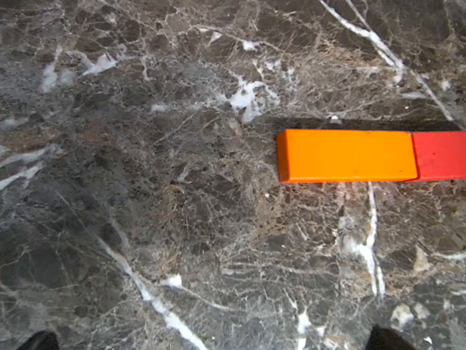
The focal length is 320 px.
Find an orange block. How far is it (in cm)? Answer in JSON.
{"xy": [319, 155], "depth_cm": 19.2}
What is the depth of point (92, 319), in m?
0.164
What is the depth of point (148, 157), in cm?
18.5
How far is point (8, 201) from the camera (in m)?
0.166
